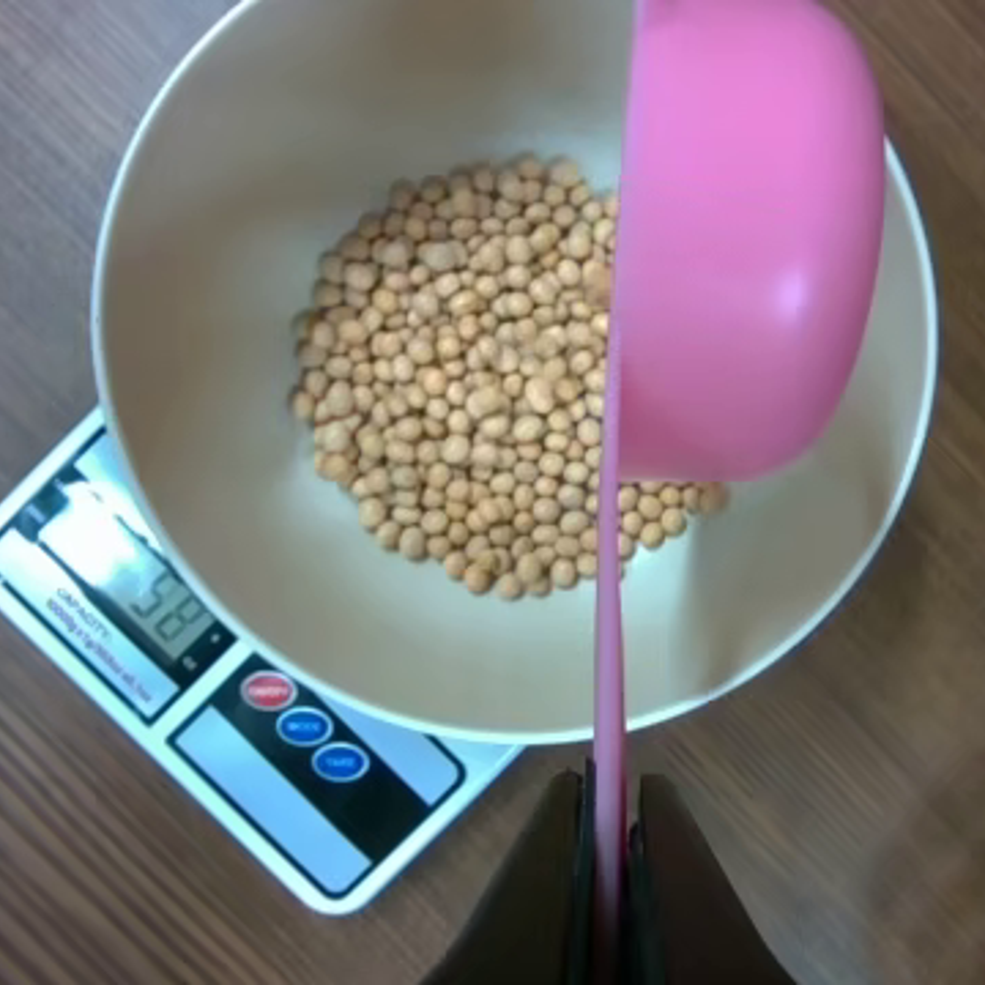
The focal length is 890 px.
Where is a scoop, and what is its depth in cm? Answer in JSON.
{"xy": [751, 154], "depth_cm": 10.3}
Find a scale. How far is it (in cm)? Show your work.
Position in the image: (332, 789)
Edge pixels: (33, 472), (430, 841)
Apparent span = sqrt((430 - 33)^2 + (841 - 472)^2) = 542 px
True span ≈ 15.2 cm
Depth = focal length * true span / apparent span = 890 * 15.2 / 542 = 25.0 cm
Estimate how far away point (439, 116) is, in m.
0.223
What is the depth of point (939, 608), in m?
0.291
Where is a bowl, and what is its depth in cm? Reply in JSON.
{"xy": [326, 99], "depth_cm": 20.1}
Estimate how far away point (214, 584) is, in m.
0.170
